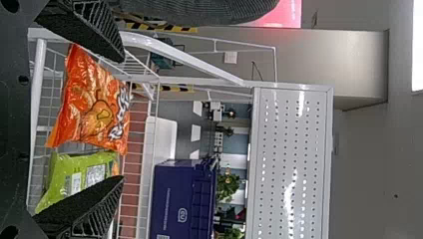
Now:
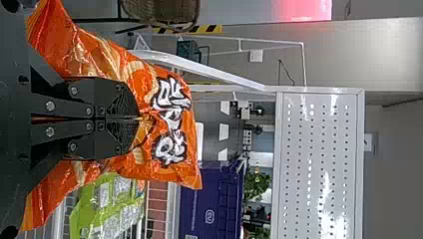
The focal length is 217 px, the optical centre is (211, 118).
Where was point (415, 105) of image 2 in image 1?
[370, 109]
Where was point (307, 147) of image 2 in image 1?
[282, 141]
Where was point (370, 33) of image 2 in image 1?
[334, 42]
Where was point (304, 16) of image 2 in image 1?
[277, 22]
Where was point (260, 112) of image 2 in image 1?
[232, 114]
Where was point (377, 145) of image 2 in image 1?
[338, 146]
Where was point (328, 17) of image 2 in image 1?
[298, 25]
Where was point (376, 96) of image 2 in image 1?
[337, 100]
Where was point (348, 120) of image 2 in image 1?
[319, 116]
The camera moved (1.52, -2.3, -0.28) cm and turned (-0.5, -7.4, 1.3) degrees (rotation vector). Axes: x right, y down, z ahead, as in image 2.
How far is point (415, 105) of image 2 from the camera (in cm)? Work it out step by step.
In image 1: (370, 109)
Lens distortion: small
Without the rotation = (370, 109) rotated by (0.5, 7.4, -1.3) degrees = (418, 102)
Shift in x = 418 - 415 = 3 px, too small to triangulate
Depth by eye ~ 206.2 cm
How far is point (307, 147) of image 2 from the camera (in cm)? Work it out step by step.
In image 1: (282, 141)
Lens distortion: small
Without the rotation = (282, 141) rotated by (0.5, 7.4, -1.3) degrees = (315, 138)
Shift in y = 138 - 147 = -9 px, too small to triangulate
Depth by eye ~ 51.9 cm
